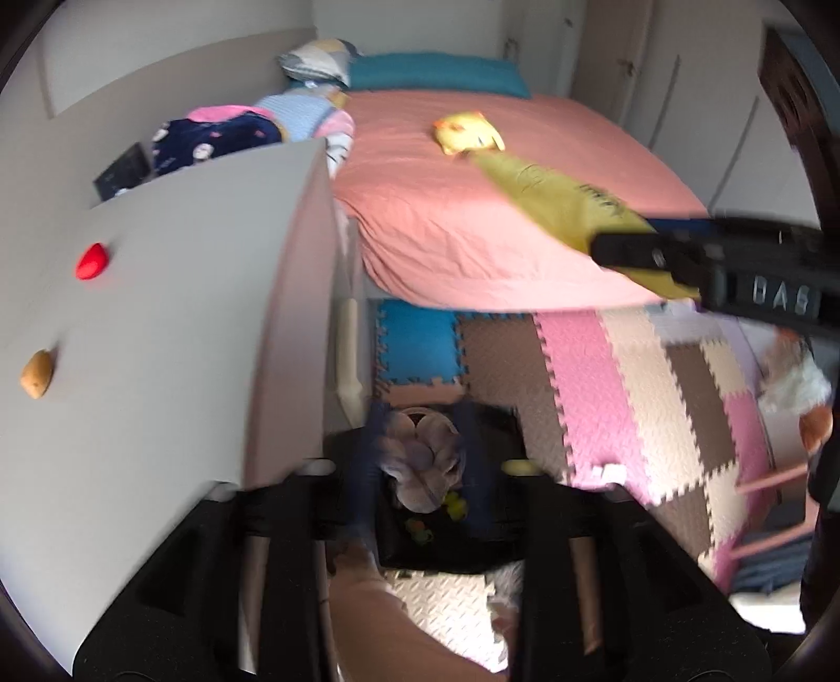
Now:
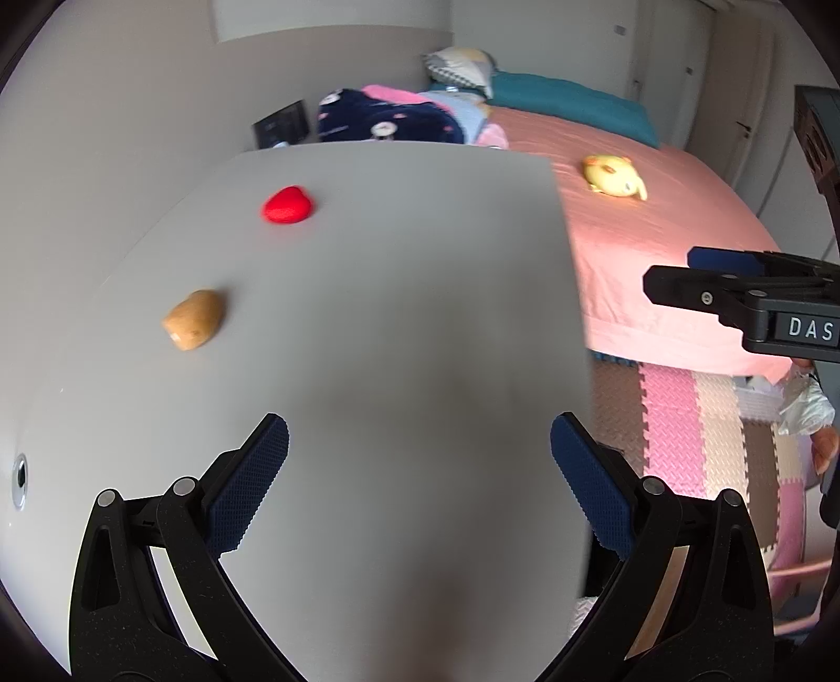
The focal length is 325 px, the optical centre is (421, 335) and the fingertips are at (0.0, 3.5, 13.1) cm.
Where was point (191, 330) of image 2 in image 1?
[32, 383]
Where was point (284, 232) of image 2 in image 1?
[92, 285]
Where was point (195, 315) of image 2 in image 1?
[32, 372]
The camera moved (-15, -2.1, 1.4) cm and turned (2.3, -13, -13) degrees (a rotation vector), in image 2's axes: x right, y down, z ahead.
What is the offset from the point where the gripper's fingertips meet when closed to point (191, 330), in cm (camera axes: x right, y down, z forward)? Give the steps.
Same point in image 1: (32, 383)
Lens distortion: too large to triangulate
Depth ≈ 16.7 cm
Right of the camera ≈ -14.5 cm
Down from the camera ≈ -0.3 cm
From the fingertips = (right, down, depth) − fingertips = (-14.5, -0.3, 16.7) − (0.0, 3.5, 13.1) = (-14.5, -3.8, 3.6) cm
Between the fingers? no
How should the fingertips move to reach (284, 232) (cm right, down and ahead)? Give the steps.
Same point in image 1: (92, 285)
Lens distortion: too large to triangulate
Depth ≈ 25.6 cm
Right of the camera ≈ -12.0 cm
Down from the camera ≈ -9.1 cm
From the fingertips = (right, down, depth) − fingertips = (-12.0, -9.1, 25.6) − (0.0, 3.5, 13.1) = (-12.0, -12.6, 12.5) cm
Between the fingers? no
